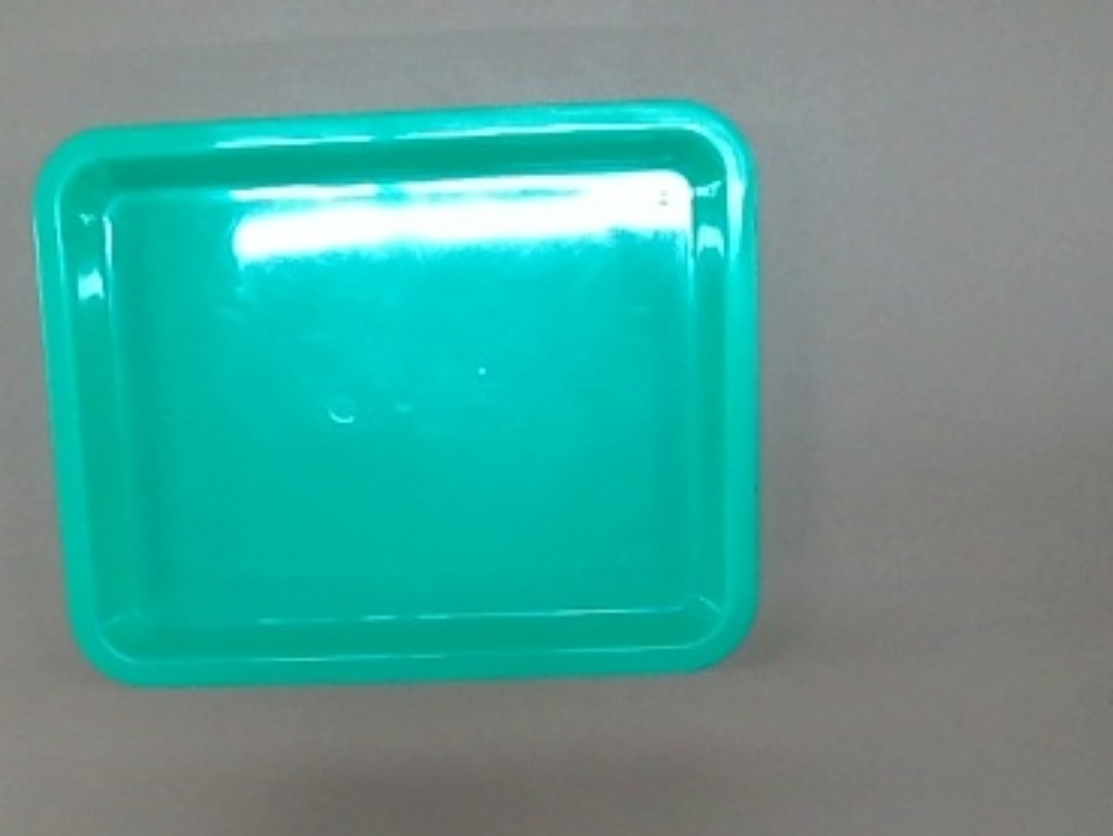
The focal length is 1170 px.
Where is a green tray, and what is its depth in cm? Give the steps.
Pixel: (402, 375)
Edge pixels: (52, 408), (754, 383)
Size in the image = sqrt((754 - 52)**2 + (408 - 383)**2) = 702 px
True size ~ 33.1 cm
Depth = focal length * true size / size in the image = 1170 * 33.1 / 702 = 55.2 cm
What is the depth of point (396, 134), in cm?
53.6
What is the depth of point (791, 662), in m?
0.59
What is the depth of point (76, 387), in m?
0.56
